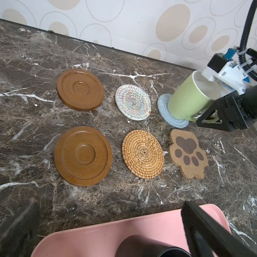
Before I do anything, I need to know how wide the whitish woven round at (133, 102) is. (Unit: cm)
about 10.5 centimeters
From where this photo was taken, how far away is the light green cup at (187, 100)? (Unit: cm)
about 34.5 centimeters
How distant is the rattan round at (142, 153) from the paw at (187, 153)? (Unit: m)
about 0.132 meters
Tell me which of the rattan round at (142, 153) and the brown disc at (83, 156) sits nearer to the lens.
the brown disc
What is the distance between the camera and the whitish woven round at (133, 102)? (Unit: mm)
about 377 millimeters
